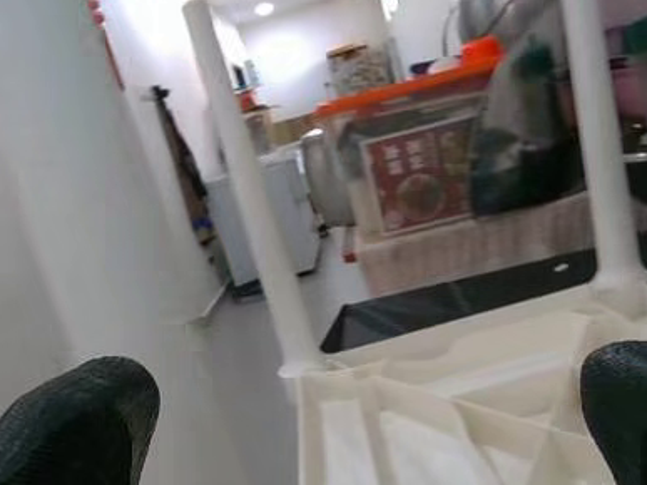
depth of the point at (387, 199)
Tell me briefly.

133.4cm or so.

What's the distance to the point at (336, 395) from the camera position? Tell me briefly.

Approximately 62.5cm.

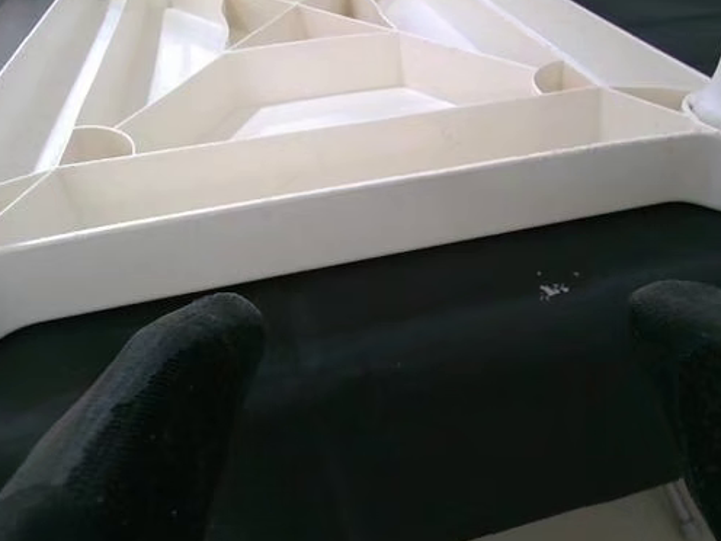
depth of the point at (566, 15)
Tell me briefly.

34.4cm or so.

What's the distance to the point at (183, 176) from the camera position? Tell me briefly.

Approximately 23.8cm.

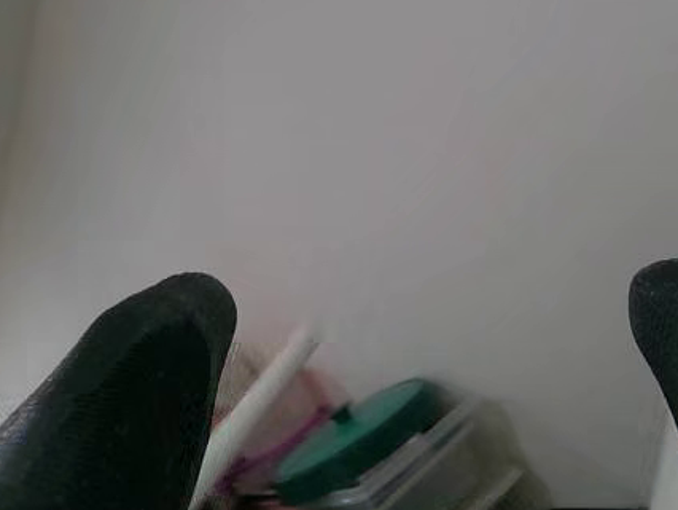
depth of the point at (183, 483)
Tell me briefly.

8.4cm or so.

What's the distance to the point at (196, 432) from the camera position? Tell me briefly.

Approximately 8.8cm.

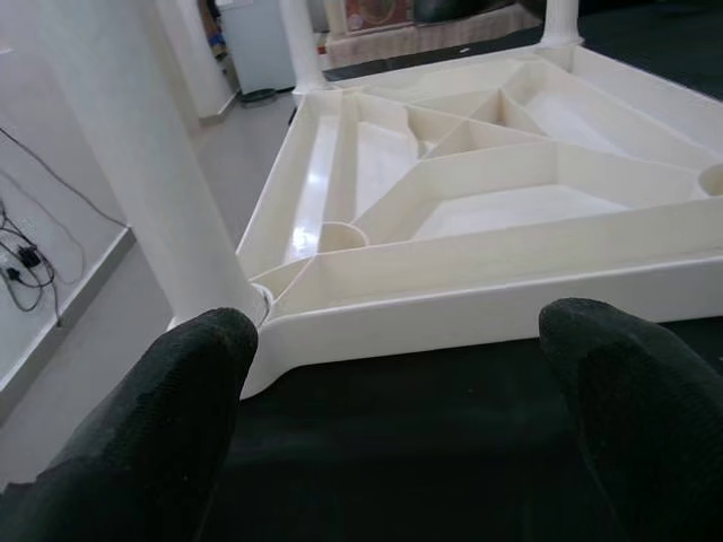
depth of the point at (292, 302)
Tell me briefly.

22.2cm or so.

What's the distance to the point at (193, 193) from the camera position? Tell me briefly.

Approximately 16.5cm.

